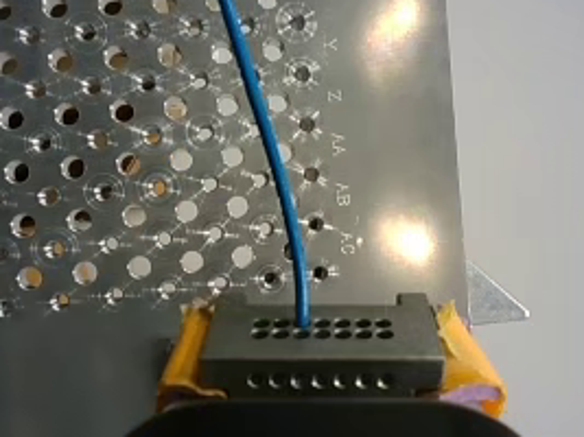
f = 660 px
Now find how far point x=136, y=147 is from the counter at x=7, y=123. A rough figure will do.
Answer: about 2 inches
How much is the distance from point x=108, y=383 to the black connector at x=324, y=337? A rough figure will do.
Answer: about 7 inches
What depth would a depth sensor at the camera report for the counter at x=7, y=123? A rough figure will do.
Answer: about 10 inches
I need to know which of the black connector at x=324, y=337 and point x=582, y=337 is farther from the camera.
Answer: point x=582, y=337
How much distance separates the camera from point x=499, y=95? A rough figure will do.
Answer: about 12 inches
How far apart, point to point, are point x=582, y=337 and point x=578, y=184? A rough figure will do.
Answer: about 3 inches
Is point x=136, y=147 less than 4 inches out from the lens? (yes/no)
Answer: no
